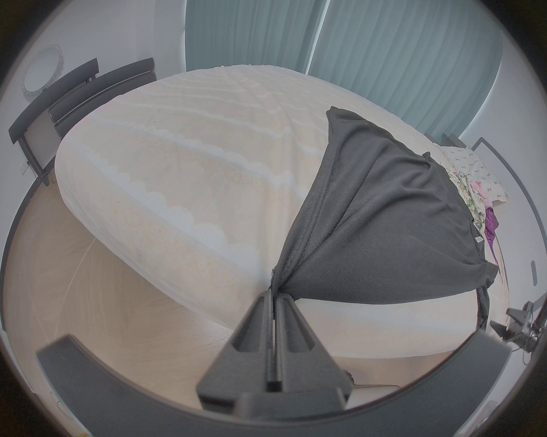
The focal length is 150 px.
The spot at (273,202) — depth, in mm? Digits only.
118
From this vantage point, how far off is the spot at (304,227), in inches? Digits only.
4.1
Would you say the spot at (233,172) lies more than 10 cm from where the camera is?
Yes
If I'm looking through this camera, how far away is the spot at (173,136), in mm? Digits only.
142
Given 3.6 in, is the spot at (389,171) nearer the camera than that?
No
